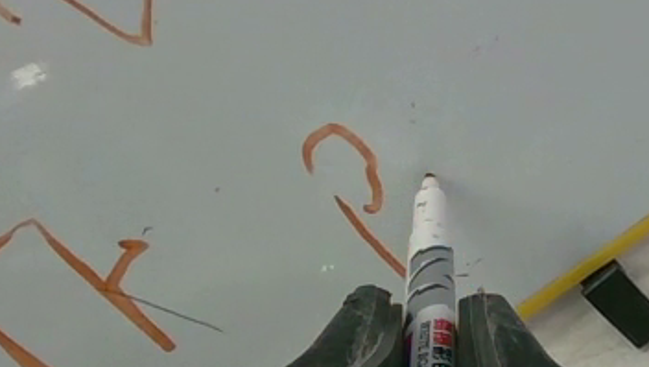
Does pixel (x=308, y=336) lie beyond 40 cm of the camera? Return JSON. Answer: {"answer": false}
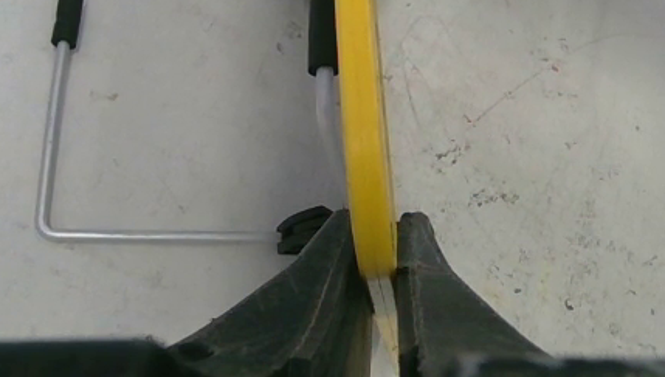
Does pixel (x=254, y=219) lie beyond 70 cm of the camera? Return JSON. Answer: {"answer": false}
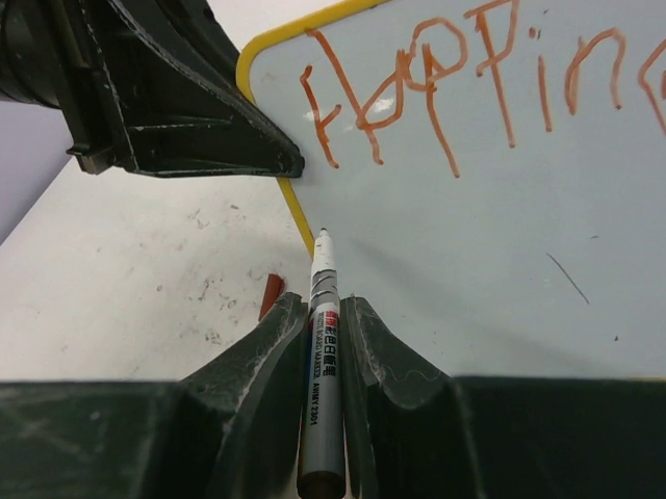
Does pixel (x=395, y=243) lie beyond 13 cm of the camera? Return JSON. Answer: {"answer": true}
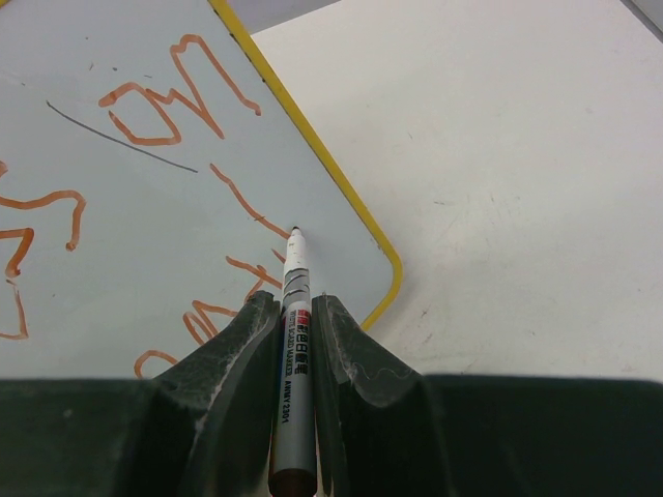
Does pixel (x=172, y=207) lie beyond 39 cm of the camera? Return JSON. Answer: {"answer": false}
